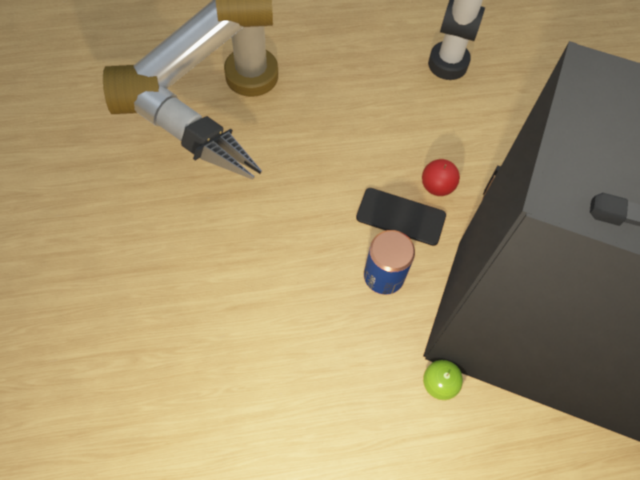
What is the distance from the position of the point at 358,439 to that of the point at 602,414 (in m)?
0.375

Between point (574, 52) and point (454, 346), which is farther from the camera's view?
point (454, 346)

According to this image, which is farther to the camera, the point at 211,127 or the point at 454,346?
the point at 211,127

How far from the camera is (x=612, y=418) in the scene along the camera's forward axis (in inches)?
36.29

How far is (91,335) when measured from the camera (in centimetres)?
101.1

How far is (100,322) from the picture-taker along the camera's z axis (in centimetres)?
102.1

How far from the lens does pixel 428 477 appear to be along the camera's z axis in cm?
93.1

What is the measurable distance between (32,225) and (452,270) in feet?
2.474

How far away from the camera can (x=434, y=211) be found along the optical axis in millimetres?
1130

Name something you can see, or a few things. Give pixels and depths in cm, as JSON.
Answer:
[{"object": "can", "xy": [389, 262], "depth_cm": 96.9}, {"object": "phone", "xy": [402, 216], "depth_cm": 112.3}]

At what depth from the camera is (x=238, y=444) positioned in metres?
0.943

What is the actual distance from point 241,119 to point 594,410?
0.818 meters

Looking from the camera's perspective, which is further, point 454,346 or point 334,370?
point 334,370

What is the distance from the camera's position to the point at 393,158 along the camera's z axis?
1.189 metres

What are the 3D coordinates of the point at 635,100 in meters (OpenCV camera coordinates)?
(0.329, -0.145, 0.633)

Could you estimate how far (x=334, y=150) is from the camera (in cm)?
119.4

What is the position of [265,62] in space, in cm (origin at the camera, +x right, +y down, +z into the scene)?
(-11.0, -35.5, 121.6)

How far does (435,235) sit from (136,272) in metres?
0.538
